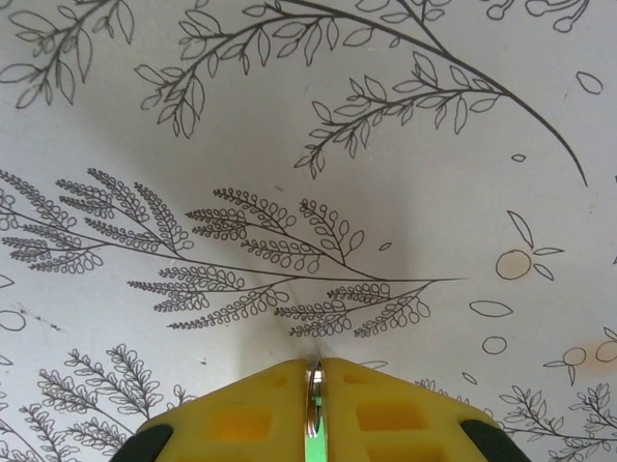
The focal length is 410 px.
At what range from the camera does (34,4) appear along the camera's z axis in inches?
2.80

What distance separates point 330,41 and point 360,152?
0.87 inches

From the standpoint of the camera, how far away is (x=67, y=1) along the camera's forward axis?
0.234 ft

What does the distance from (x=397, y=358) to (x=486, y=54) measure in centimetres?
7.3

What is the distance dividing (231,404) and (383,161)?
0.181 feet

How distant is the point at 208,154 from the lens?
0.082 metres

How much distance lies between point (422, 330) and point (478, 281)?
18 millimetres

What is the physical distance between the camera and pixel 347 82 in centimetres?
7.9

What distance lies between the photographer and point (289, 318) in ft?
0.318

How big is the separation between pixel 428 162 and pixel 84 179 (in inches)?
2.82

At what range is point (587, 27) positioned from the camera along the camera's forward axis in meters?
0.077

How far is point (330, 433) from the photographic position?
0.063m

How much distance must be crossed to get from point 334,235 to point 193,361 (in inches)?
1.85

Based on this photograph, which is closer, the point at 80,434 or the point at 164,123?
the point at 164,123

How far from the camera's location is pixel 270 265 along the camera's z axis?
0.092 m

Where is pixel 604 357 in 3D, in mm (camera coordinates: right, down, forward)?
(78, 34, 106)

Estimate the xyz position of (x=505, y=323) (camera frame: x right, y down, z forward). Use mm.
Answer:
(49, 23, 101)

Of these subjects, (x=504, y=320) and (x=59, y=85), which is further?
(x=504, y=320)

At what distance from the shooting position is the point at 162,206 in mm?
86

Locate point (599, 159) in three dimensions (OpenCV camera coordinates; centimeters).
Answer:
(6.4, -1.6, 8.7)
